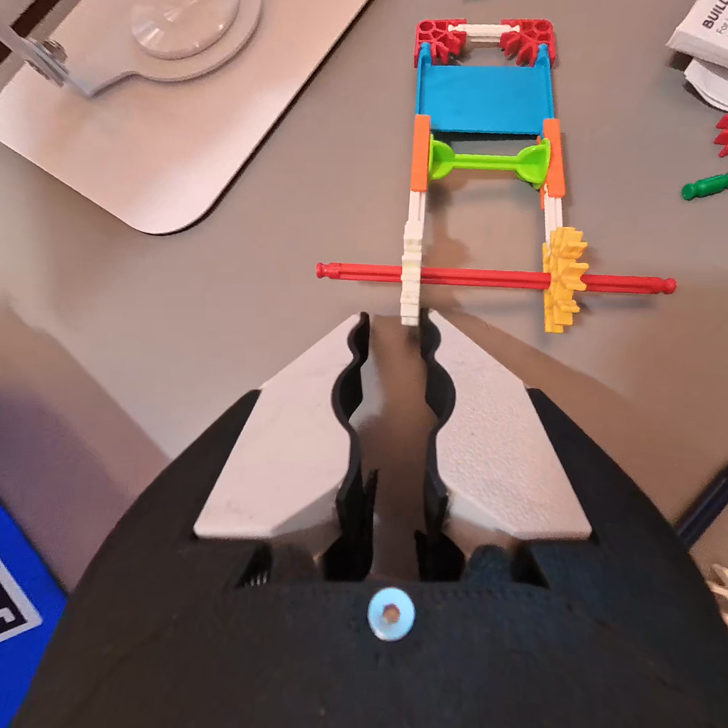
From the camera, the point at column 88, row 496 is more distant than the point at column 442, row 356 by 6.9 cm.
The camera is separated from the point at column 99, row 158 by 20.9 cm.
Looking at the point at column 463, row 382 and the point at column 505, row 285, what sits nearer the lens is the point at column 463, row 382.
